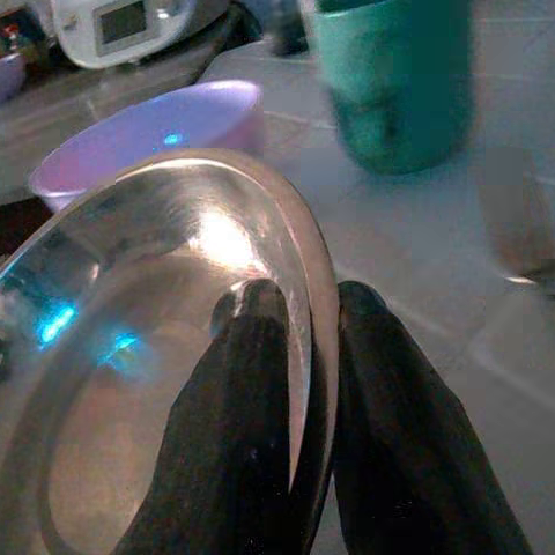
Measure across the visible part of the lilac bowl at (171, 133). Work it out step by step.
Physical size ≈ 14.4 cm
Edge pixels: (30, 176), (259, 107)
Size in the image = sqrt((259 - 30)^2 + (176 - 107)^2) = 239 px
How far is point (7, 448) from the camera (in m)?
0.168
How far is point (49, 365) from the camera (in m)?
0.181
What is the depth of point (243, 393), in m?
0.064
